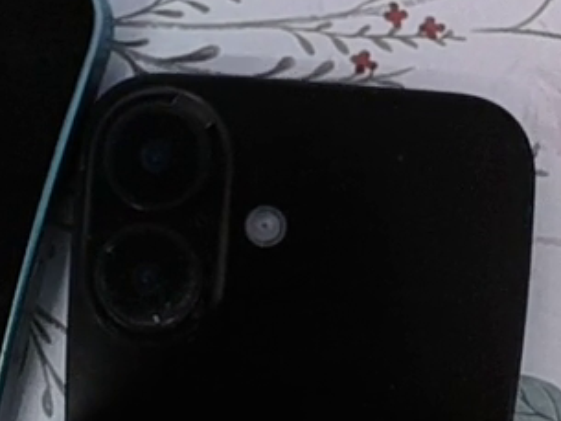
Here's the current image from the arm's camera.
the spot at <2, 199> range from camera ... 90 mm
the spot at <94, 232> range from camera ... 88 mm
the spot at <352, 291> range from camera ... 89 mm
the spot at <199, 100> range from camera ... 88 mm
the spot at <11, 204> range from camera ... 90 mm
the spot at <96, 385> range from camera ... 88 mm
